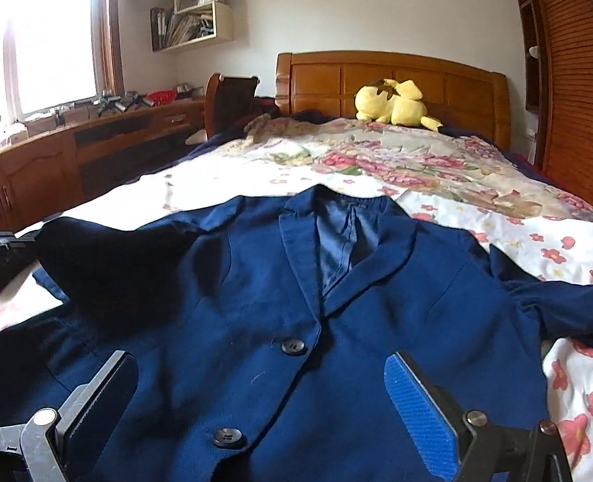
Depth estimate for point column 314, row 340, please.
The depth at point column 314, row 340 is 23.4 cm.

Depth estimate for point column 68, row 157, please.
The depth at point column 68, row 157 is 86.3 cm.

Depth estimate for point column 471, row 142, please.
The depth at point column 471, row 142 is 119.8 cm.

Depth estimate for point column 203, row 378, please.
The depth at point column 203, row 378 is 18.8 cm.

